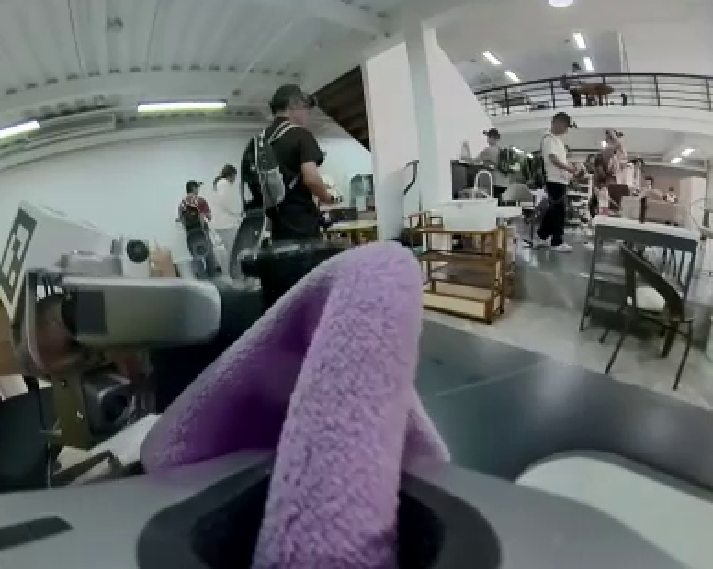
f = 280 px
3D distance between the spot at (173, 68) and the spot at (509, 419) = 4.24 m
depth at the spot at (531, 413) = 0.18 m
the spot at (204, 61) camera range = 2.55 m
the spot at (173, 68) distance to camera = 2.49 m
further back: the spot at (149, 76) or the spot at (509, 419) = the spot at (149, 76)
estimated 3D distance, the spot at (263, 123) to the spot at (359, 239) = 3.13 m
